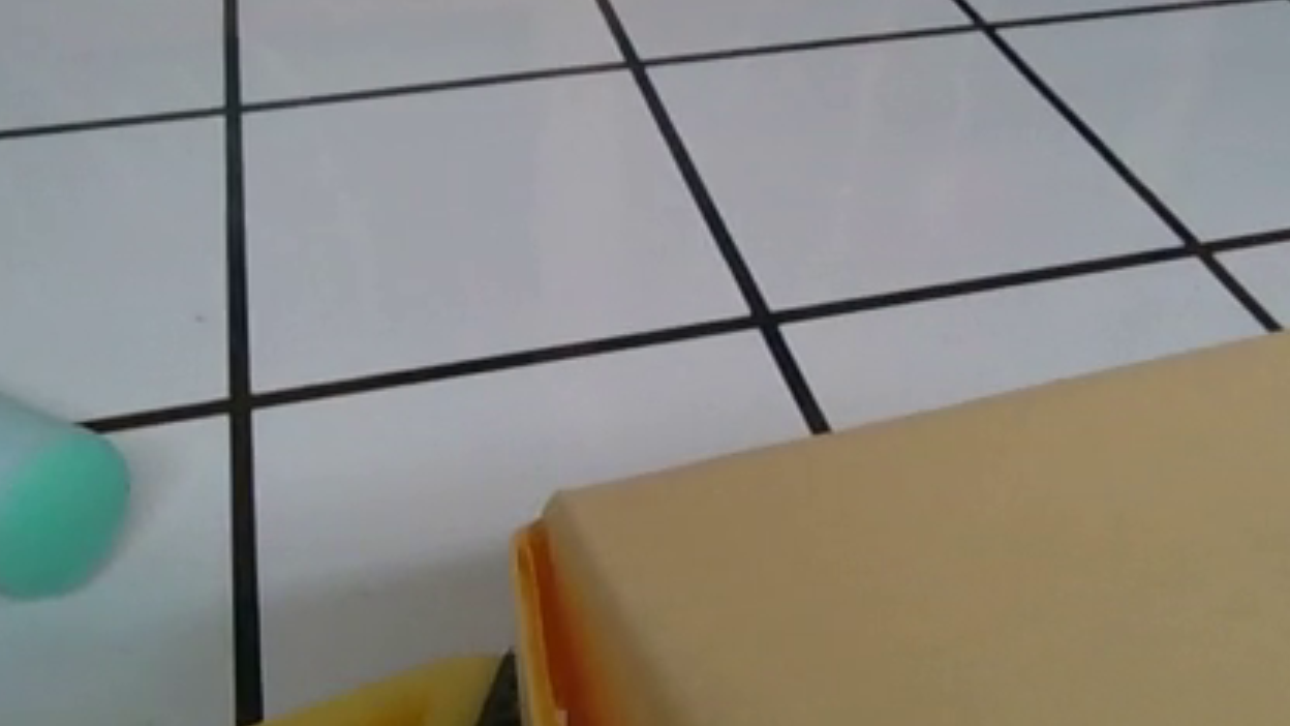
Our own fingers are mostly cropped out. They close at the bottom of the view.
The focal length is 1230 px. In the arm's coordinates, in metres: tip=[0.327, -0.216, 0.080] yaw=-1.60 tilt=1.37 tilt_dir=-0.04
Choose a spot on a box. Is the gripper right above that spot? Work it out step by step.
Box: at (1062, 603)
Spot straight below the gripper: (670, 714)
Gap right in the image ≈ 0.023 m
Gap up in the image ≈ -0.005 m (as if seen from straight overhead; perspective puts the point's pixel above the landing spot)
Image right, in the arm's axes = (cos(yaw), sin(yaw)) = (cos(-1.60), sin(-1.60)) = (-0.029, -1.000)
Image up, in the arm's axes = (-sin(yaw), cos(yaw)) = (1.000, -0.029)
Move = gap right × image right + gap up × image up = 0.023 × (-0.029, -1.000) + (-0.005) × (1.000, -0.029) = (-0.006, -0.023) m
Target = tip + move = (0.327, -0.216) + (-0.006, -0.023) = (0.321, -0.239) m
Length of the move = √((-0.006)² + (-0.023)²) = 0.024 m
Lined up (within 0.02 m)? 0.024 ≥ 0.02, so no
